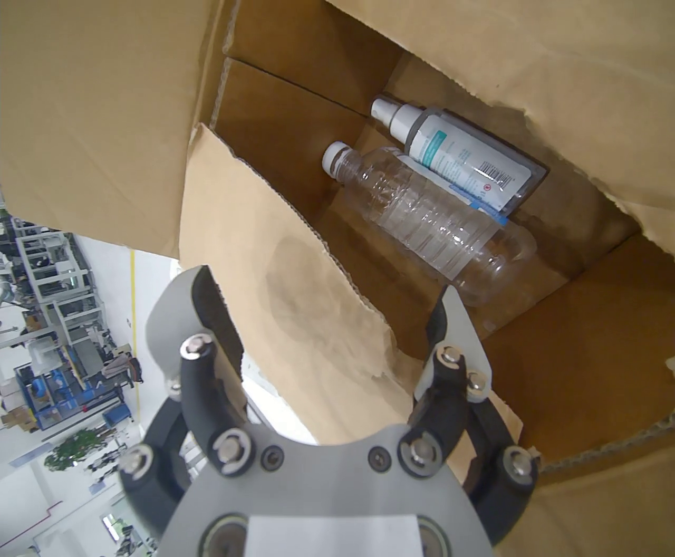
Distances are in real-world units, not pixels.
distance from the spot at (84, 354) to the spot at (160, 281)? Round it. Reply in plain English. About 298 centimetres.
Estimate the camera's range to the spot at (131, 375). Round it. Reply in plain English. About 342 centimetres.
What's the depth to the spot at (109, 530)? Round it. Reply in plain English. The camera is 483 centimetres from the spot at (109, 530).
